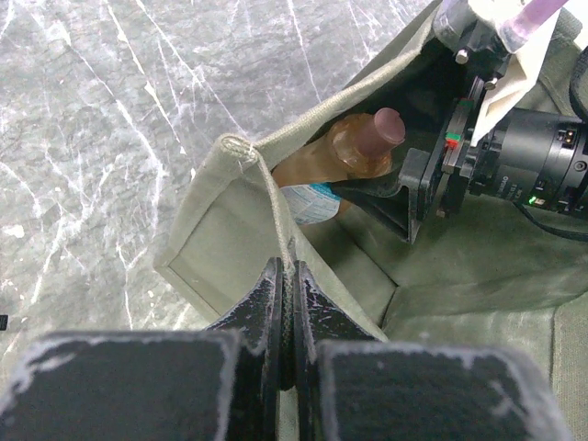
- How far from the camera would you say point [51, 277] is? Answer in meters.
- Around 0.337 m.
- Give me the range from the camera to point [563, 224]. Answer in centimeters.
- It's 26.2 cm away.
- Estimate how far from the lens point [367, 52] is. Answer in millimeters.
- About 569 mm.
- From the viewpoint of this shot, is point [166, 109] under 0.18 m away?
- No.
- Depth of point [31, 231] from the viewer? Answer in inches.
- Estimated at 13.4 in.
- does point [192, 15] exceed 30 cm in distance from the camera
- Yes.
